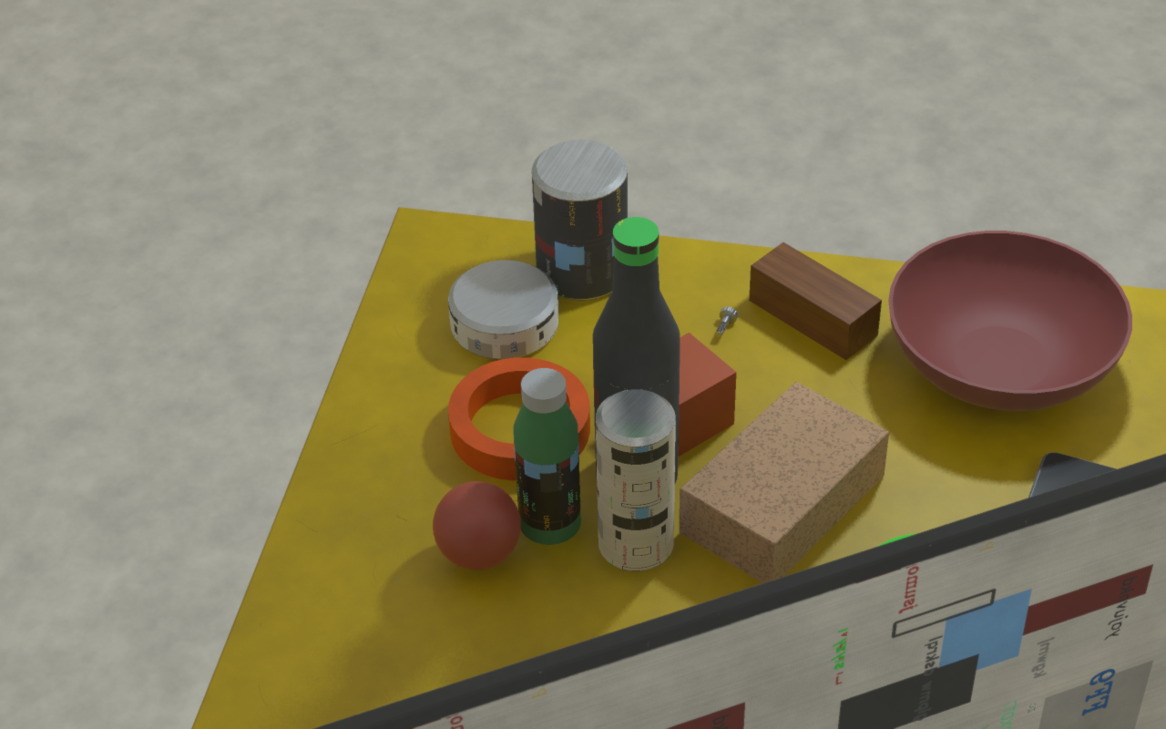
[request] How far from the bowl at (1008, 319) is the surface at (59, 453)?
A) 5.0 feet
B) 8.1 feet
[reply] A) 5.0 feet
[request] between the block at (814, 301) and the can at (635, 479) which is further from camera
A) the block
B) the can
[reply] A) the block
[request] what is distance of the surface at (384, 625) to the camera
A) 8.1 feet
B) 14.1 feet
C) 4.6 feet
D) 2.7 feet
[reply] C) 4.6 feet
